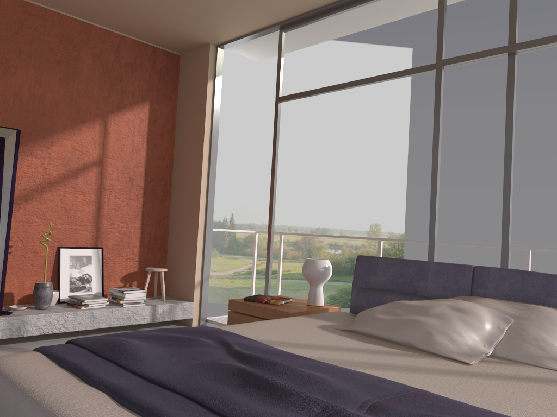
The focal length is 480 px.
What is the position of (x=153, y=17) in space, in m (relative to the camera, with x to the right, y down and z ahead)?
(-1.24, -1.91, 4.80)

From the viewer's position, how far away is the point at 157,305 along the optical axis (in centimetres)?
494

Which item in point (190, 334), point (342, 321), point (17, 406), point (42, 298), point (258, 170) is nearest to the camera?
point (17, 406)

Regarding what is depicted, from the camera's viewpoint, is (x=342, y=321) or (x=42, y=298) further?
(x=42, y=298)

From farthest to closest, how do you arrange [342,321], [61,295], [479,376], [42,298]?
1. [61,295]
2. [42,298]
3. [342,321]
4. [479,376]

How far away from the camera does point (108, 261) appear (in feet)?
17.0

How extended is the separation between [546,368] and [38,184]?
14.5 feet

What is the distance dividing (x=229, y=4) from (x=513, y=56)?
251 cm

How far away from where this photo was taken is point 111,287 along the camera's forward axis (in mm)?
5197

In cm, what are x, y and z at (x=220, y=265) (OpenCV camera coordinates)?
(-265, 260, 2206)

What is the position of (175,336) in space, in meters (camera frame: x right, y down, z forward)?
(-0.45, 0.57, 2.13)

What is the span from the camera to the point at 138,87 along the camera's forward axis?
17.7ft

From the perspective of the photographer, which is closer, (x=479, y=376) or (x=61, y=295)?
(x=479, y=376)

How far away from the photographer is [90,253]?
5002mm

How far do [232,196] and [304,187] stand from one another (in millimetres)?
3409

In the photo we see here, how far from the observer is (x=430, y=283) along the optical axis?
9.90 ft

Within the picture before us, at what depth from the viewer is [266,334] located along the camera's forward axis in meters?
2.45

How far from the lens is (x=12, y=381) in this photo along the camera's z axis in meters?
1.58

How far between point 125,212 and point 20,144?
1248mm

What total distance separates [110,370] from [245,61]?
875 inches

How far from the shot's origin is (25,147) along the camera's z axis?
457cm

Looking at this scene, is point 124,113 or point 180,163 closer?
point 124,113

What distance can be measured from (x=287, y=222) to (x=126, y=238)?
17.3m
